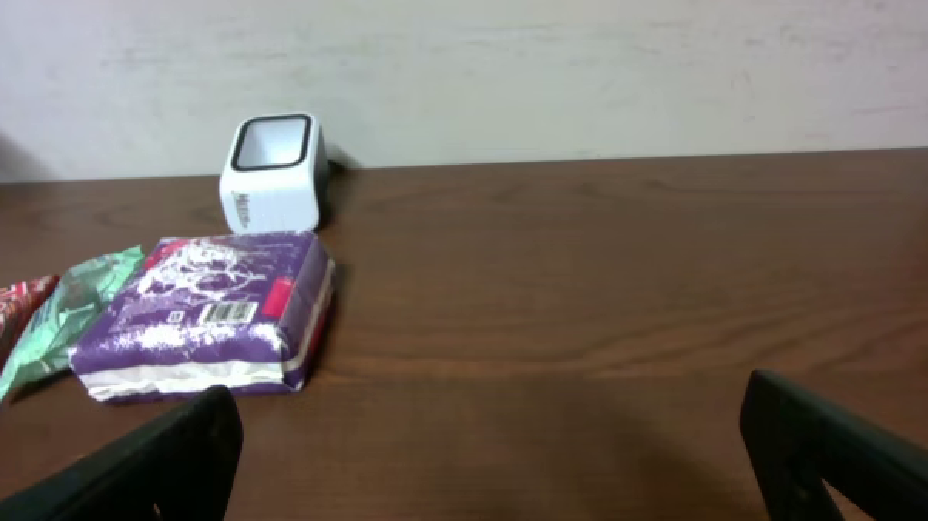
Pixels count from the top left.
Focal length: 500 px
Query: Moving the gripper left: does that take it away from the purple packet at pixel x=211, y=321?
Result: no
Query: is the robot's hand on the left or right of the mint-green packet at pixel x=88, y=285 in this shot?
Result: right
